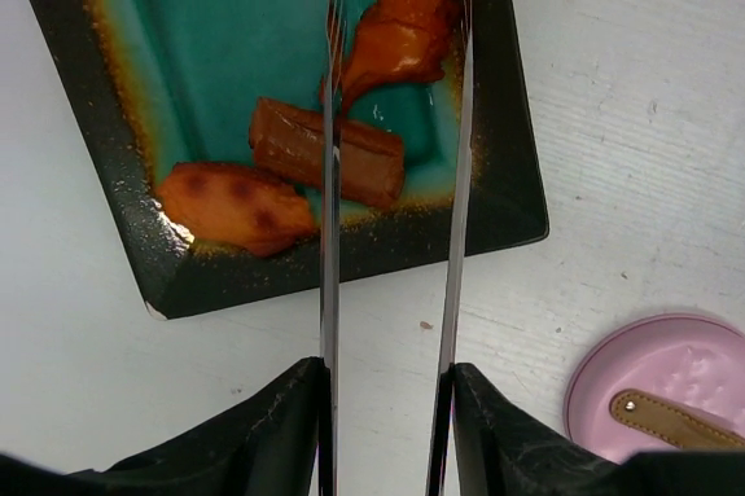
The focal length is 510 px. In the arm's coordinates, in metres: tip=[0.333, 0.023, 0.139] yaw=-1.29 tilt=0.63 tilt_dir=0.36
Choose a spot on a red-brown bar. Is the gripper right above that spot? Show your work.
Red-brown bar: at (371, 167)
Spot straight below the gripper: (411, 285)
Offset right in the image ≈ -0.017 m
Offset up in the image ≈ 0.060 m
Image right, in the arm's axes = (cos(yaw), sin(yaw)) = (cos(-1.29), sin(-1.29)) = (0.277, -0.961)
Image up, in the arm's axes = (-sin(yaw), cos(yaw)) = (0.961, 0.277)
Move = offset right * image right + offset up * image up = -0.017 * (0.277, -0.961) + 0.060 * (0.961, 0.277) = (0.053, 0.033) m
Target = tip + move = (0.333, 0.023) + (0.053, 0.033) = (0.386, 0.056) m
Length of the move = sqrt(0.053^2 + 0.033^2) = 0.062 m
Lined up (within 0.02 m)? 0.062 >= 0.02, so no
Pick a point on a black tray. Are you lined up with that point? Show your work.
Black tray: at (507, 156)
Spot straight below the gripper: (411, 285)
Offset right in the image ≈ 0.045 m
Offset up in the image ≈ 0.065 m
Image right, in the arm's axes = (cos(yaw), sin(yaw)) = (cos(-1.29), sin(-1.29)) = (0.277, -0.961)
Image up, in the arm's axes = (-sin(yaw), cos(yaw)) = (0.961, 0.277)
Move = offset right * image right + offset up * image up = 0.045 * (0.277, -0.961) + 0.065 * (0.961, 0.277) = (0.075, -0.025) m
Target = tip + move = (0.333, 0.023) + (0.075, -0.025) = (0.408, -0.002) m
Length of the move = sqrt(0.075^2 + (-0.025)^2) = 0.079 m
Lined up (within 0.02 m)? 0.079 >= 0.02, so no
